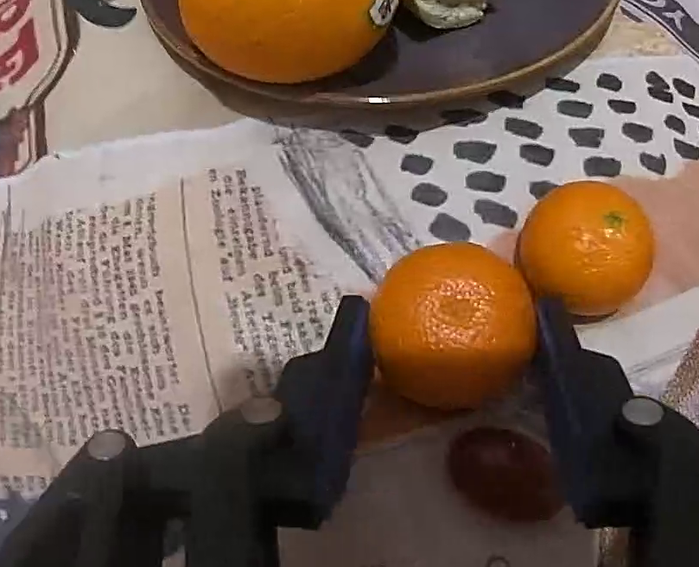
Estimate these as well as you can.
Distance of the spot at x=508, y=138 from the lens in centimetres? Answer in JSON.
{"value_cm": 14.5}
In this picture, how far from the camera is the dark red grape near x=504, y=475 in centimetres? Answer in JSON.
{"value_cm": 10.5}
From the camera, how far is the small mandarin near x=452, y=324 in centimetres? Answer in JSON.
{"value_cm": 10.6}
Please report the distance between the lens and the dark plate near x=541, y=26. Answer in centimetres. Answer in JSON.
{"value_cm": 14.8}
